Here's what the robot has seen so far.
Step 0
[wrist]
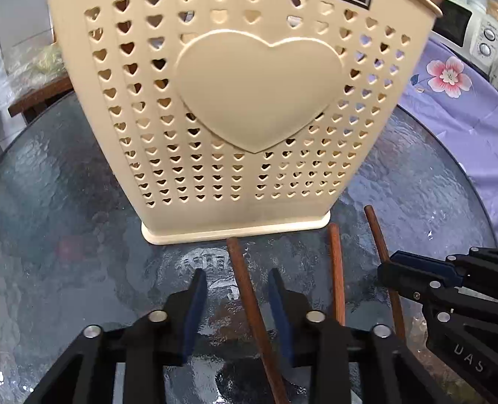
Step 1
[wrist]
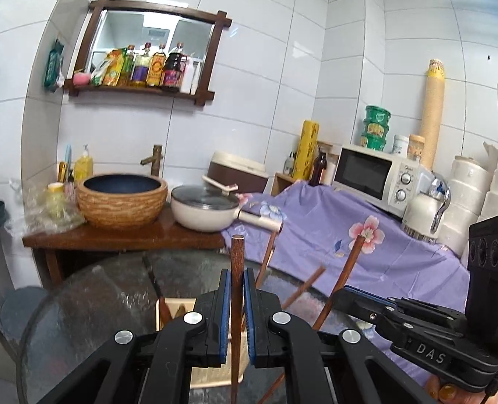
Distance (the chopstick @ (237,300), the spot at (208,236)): 73.8 cm
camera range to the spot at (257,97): 119.8 cm
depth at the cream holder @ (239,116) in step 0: 7.5 cm
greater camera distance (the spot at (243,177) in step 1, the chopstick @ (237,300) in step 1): the spot at (243,177) in step 1
